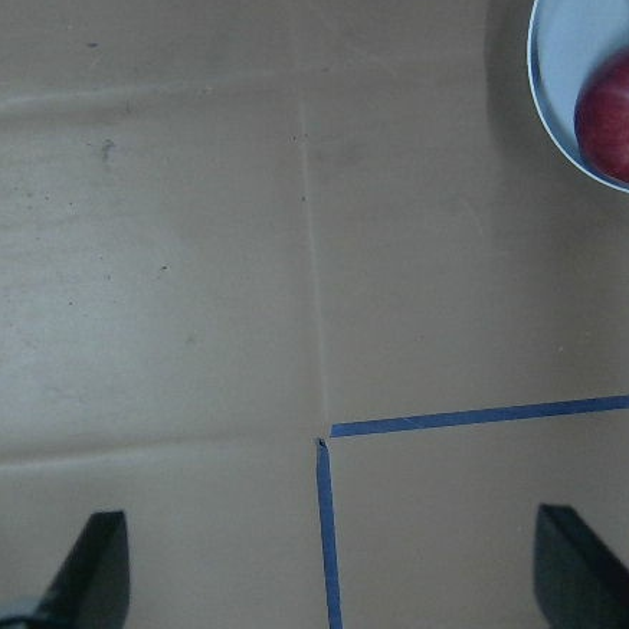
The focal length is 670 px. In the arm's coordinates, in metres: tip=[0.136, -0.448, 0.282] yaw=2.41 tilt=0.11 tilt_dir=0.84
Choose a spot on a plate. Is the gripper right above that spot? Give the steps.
Plate: at (589, 13)
Going straight down, the gripper lands at: (296, 283)
Gap right in the image ≈ 0.175 m
Gap up in the image ≈ 0.163 m
Image right, in the arm's axes = (cos(yaw), sin(yaw)) = (cos(2.41), sin(2.41)) = (-0.744, 0.668)
Image up, in the arm's axes = (-sin(yaw), cos(yaw)) = (-0.668, -0.744)
Move = gap right × image right + gap up × image up = 0.175 × (-0.744, 0.668) + 0.163 × (-0.668, -0.744) = (-0.239, -0.004) m
Goal = tip + move = (0.136, -0.448) + (-0.239, -0.004) = (-0.103, -0.452) m
Distance to move = √((-0.239)² + (-0.004)²) = 0.239 m
Lined up (within 0.02 m)? 0.239 ≥ 0.02, so no
